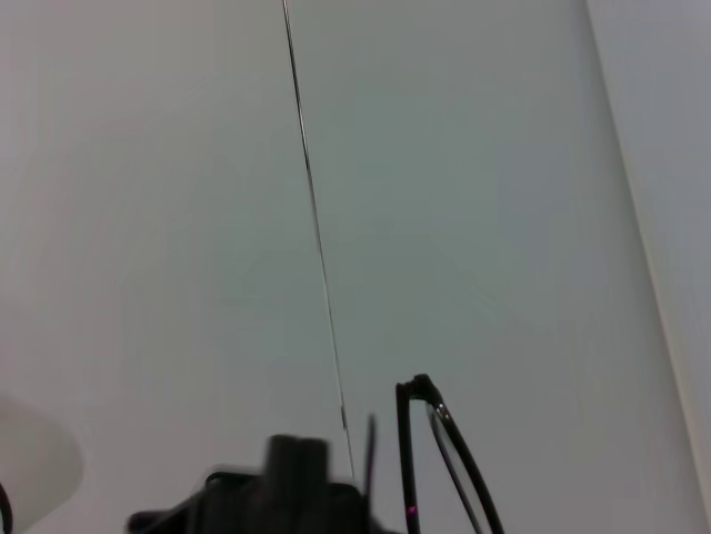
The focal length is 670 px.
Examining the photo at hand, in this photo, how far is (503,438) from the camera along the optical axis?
2.366ft

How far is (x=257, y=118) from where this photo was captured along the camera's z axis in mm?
734

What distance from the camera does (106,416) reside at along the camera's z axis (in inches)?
27.69

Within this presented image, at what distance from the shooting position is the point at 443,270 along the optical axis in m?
0.73

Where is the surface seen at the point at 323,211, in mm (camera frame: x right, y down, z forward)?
(-43, -62, 734)

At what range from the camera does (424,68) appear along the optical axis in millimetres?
738

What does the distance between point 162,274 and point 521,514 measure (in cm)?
45.8

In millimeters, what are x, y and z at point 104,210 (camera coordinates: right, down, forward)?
(-276, -62, 724)

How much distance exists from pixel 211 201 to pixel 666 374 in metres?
0.52

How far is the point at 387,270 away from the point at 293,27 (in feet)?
0.93

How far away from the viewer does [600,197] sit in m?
0.74

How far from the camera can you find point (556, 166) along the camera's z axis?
2.417ft

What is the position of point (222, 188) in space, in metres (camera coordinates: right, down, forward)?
(-0.152, -0.087, 0.731)

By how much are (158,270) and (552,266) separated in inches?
16.74

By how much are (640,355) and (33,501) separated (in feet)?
2.14

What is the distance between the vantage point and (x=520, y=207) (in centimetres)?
73.6

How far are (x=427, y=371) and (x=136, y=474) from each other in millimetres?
321

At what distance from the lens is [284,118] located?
73.5 centimetres
